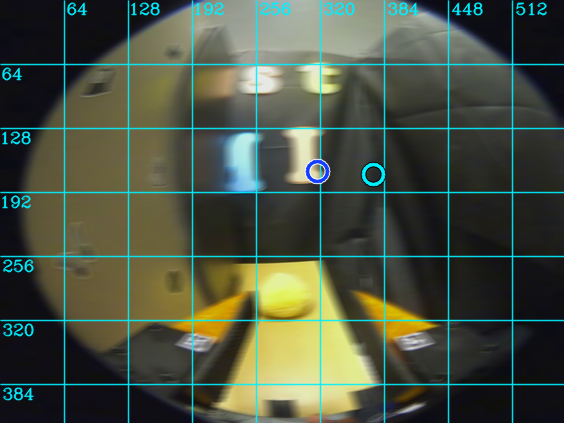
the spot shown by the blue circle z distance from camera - 703 mm
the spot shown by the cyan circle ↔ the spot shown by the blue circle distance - 220 mm
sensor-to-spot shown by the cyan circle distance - 647 mm
